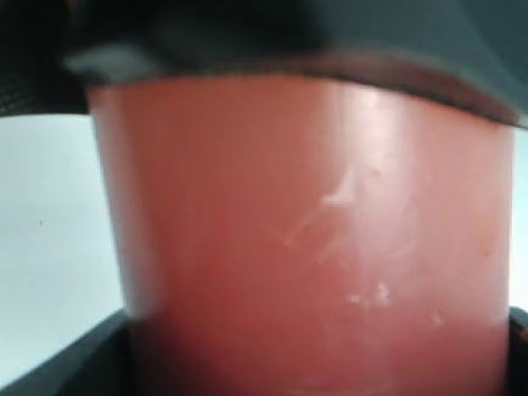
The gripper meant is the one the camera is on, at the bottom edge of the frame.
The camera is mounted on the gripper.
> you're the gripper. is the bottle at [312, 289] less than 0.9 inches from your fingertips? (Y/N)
N
